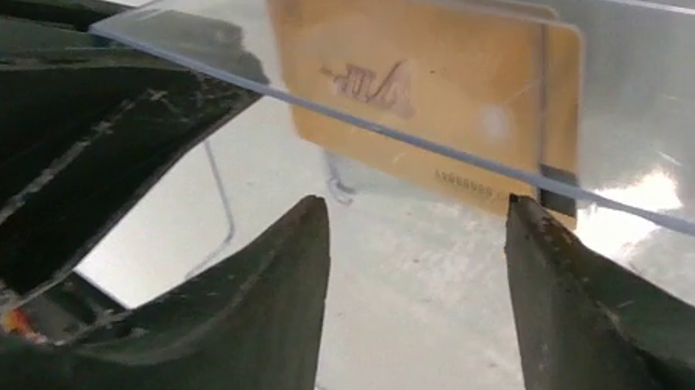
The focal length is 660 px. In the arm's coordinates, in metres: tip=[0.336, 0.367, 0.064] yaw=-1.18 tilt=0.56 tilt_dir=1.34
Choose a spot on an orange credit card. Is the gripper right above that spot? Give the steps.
Orange credit card: pixel (448, 66)
Spot straight below the gripper: (472, 138)
Gap right in the image: about -0.008 m
Gap up in the image: about 0.020 m
Image right, in the arm's axes = (cos(yaw), sin(yaw)) = (cos(-1.18), sin(-1.18)) = (0.381, -0.925)
Image up, in the arm's axes = (-sin(yaw), cos(yaw)) = (0.925, 0.381)
Move = gap right * image right + gap up * image up = -0.008 * (0.381, -0.925) + 0.020 * (0.925, 0.381) = (0.015, 0.015) m
New position = tip + move = (0.336, 0.367) + (0.015, 0.015) = (0.351, 0.382) m
Distance to move = sqrt(0.015^2 + 0.015^2) = 0.021 m
Lined up (within 0.02 m)? 0.021 >= 0.02, so no
